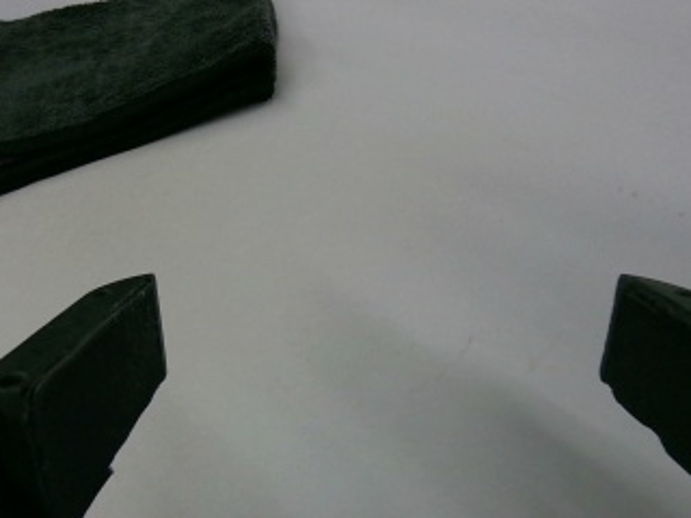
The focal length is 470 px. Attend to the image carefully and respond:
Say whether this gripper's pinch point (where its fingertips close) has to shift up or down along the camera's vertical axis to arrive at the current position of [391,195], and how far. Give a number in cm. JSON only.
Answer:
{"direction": "up", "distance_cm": 3.3}

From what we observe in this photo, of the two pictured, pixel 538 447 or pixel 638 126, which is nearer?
pixel 538 447

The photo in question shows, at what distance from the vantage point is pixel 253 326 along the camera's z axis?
160mm

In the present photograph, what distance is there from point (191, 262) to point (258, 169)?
0.174ft

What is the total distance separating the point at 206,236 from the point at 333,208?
0.053 meters

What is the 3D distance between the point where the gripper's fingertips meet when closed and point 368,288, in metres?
0.049

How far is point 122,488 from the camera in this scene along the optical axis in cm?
13.5

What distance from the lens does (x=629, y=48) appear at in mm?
211

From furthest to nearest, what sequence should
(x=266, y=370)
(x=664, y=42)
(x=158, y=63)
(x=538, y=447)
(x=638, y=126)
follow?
(x=158, y=63) → (x=664, y=42) → (x=638, y=126) → (x=266, y=370) → (x=538, y=447)

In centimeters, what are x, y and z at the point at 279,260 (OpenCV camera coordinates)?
(-2.5, 0.0, 17.5)

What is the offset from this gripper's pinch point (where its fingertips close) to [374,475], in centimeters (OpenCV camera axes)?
(0.1, 5.0, 1.3)

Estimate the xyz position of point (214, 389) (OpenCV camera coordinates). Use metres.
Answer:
(-0.042, 0.042, 0.149)

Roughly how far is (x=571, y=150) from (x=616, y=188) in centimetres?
2.4

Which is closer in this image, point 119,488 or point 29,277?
point 119,488

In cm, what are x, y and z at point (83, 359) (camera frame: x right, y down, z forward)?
(-3.8, 1.5, 6.7)

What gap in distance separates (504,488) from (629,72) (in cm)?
18.1

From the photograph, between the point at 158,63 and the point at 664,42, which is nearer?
the point at 664,42

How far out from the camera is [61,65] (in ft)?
0.859

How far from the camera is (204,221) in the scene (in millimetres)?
194

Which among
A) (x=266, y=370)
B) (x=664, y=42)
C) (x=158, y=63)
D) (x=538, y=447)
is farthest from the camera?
(x=158, y=63)

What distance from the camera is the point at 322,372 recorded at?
0.477 ft

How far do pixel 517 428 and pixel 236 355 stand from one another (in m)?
0.088

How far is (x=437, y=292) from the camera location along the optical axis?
0.155 meters

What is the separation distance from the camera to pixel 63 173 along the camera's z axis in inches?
9.18

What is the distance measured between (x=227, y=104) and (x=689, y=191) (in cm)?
19.9

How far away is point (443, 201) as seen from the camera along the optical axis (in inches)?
6.99

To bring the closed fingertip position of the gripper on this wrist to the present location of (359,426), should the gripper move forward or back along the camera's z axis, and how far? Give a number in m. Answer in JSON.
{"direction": "forward", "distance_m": 0.021}
